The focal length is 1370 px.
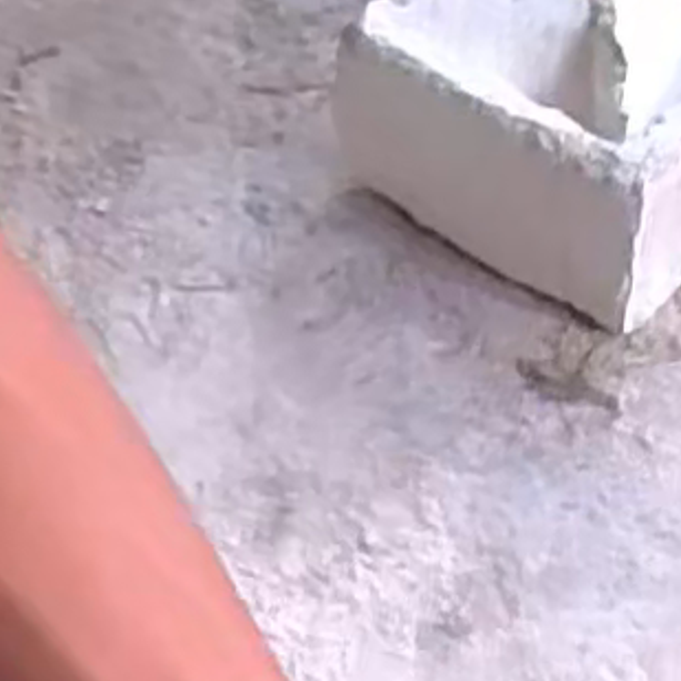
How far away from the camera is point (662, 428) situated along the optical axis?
61.3 cm

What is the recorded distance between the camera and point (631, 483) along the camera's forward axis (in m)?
0.59

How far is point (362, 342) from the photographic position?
2.155 ft

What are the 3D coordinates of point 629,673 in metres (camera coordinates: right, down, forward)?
(0.117, 0.134, 0.542)

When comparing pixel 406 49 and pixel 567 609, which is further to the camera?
pixel 406 49

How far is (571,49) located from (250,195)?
177 millimetres

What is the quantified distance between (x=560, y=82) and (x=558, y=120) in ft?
0.19

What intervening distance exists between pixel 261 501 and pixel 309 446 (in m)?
0.03

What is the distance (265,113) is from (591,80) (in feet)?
0.64

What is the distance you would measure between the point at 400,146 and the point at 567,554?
0.22 m

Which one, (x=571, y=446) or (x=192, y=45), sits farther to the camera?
(x=192, y=45)

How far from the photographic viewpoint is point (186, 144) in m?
0.75

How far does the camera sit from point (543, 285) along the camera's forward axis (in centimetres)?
65.8

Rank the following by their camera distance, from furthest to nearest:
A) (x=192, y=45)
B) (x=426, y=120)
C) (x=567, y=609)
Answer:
(x=192, y=45) → (x=426, y=120) → (x=567, y=609)

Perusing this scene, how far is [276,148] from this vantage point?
2.425ft

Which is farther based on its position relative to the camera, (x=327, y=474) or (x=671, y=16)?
(x=671, y=16)

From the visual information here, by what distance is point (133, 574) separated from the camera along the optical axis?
271 mm

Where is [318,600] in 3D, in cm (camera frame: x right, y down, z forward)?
(-0.9, 11.0, 57.3)

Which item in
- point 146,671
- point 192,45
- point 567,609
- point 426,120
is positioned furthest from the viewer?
point 192,45

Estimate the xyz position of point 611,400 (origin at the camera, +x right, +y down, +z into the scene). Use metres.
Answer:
(0.124, 0.027, 0.627)

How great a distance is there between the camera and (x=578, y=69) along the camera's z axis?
65.1 cm

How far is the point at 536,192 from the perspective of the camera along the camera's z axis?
61.8 centimetres

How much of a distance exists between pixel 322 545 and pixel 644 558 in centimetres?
13.8
